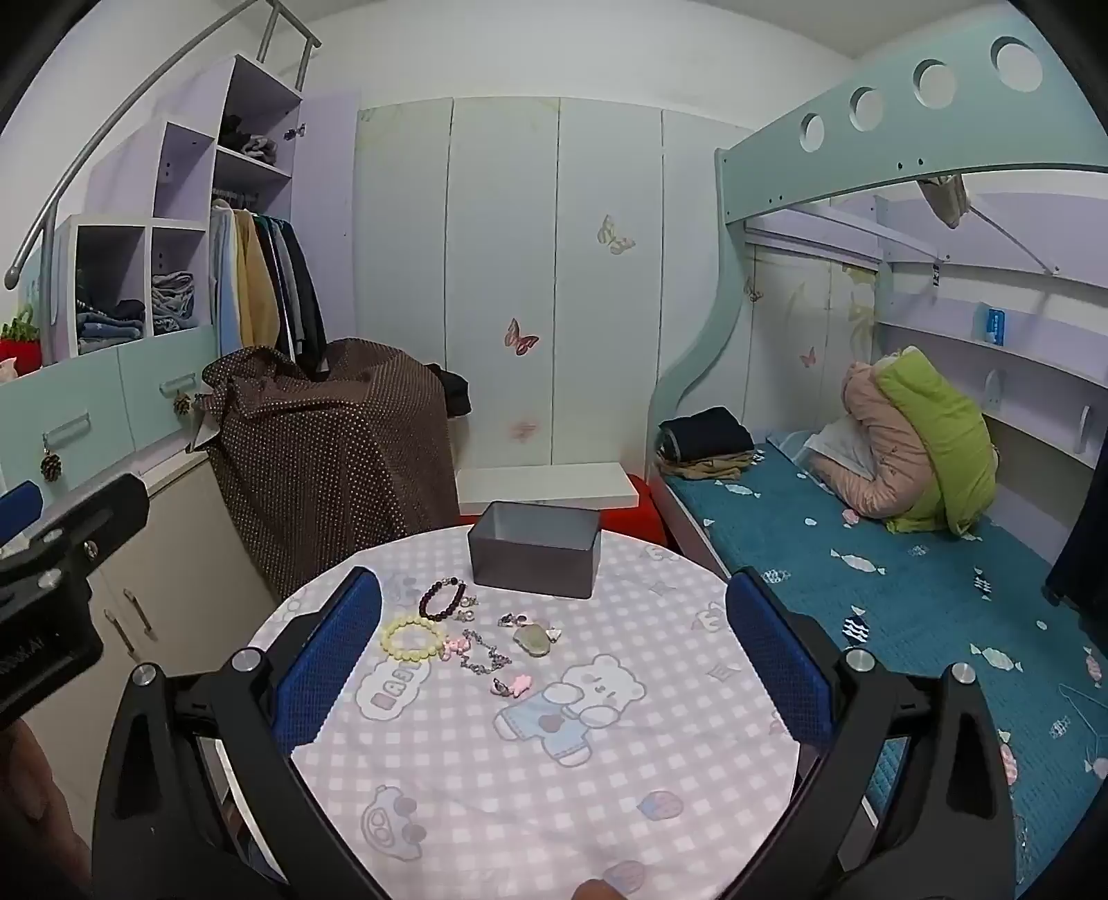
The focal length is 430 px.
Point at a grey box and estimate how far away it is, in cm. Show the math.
Pixel: (532, 548)
Edges: (468, 540), (599, 555)
Apparent size = sqrt((599 - 468)**2 + (555 - 540)**2) = 132 px
Real size ~ 14.7 cm
Depth = focal length * real size / apparent size = 430 * 14.7 / 132 = 47.9 cm
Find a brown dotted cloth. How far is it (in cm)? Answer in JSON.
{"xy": [329, 470], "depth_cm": 82.7}
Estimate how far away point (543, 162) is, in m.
1.289
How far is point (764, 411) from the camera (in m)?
1.650
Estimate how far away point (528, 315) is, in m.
1.485
